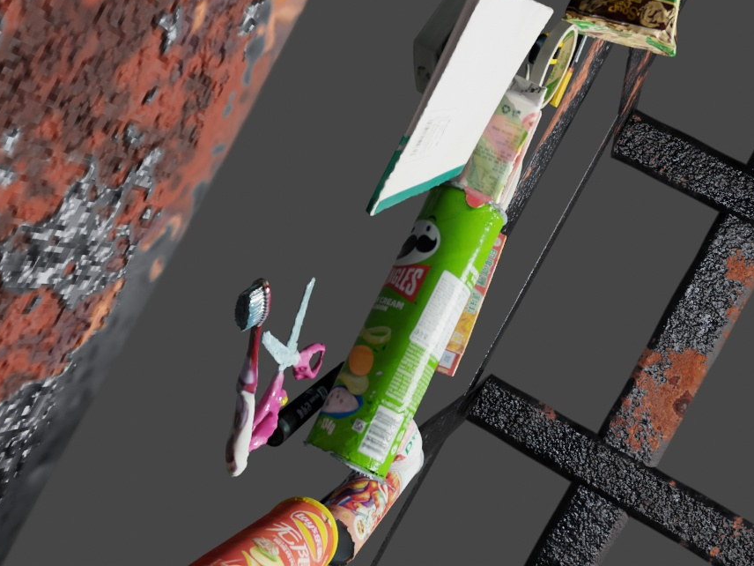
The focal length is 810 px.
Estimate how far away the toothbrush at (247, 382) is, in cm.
48.1
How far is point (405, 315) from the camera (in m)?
0.606
